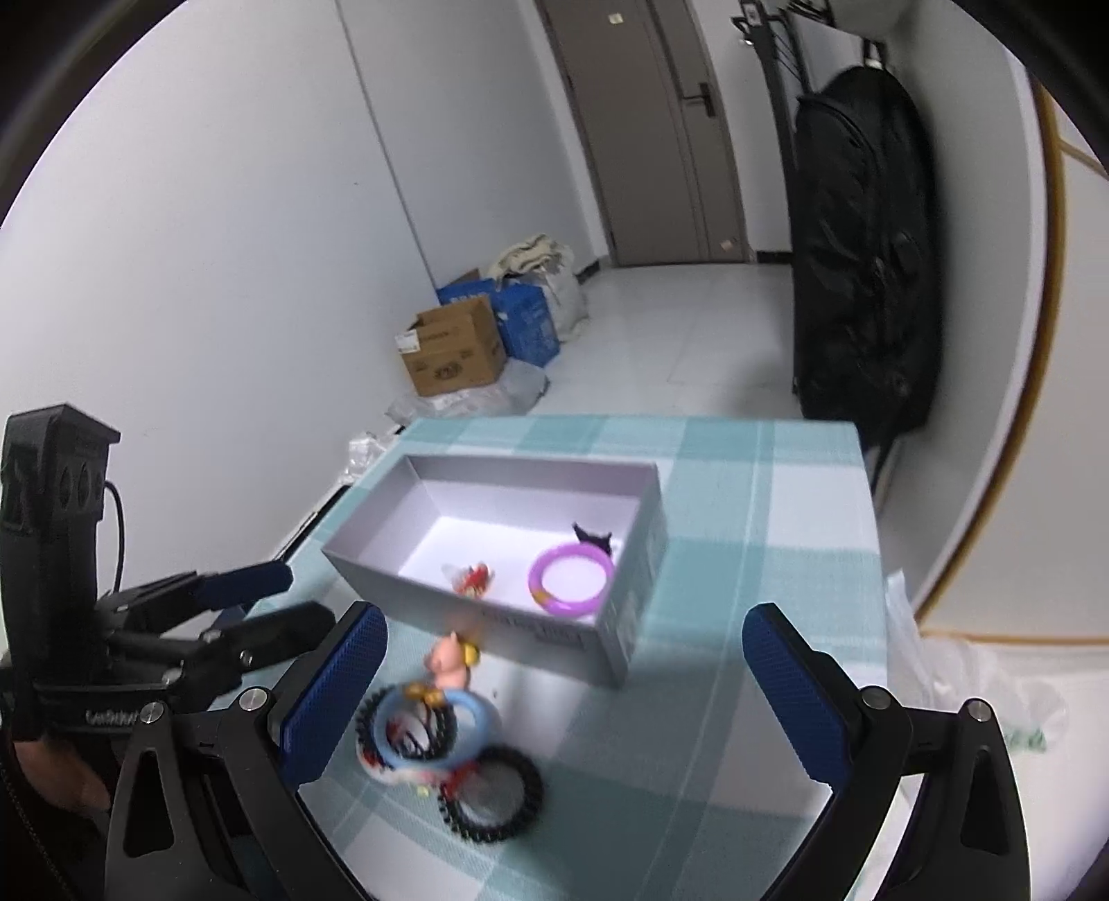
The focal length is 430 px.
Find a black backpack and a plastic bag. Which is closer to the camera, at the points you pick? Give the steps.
Black backpack: at (864, 217), depth ≈ 25.2 cm
Plastic bag: at (521, 382), depth ≈ 123.5 cm
Comparison: 25.2 < 123.5
Closer to the camera: black backpack
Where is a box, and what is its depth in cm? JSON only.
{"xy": [433, 514], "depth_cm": 31.5}
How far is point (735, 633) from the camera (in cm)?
19.2
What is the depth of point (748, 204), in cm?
178.3
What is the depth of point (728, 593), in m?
0.211
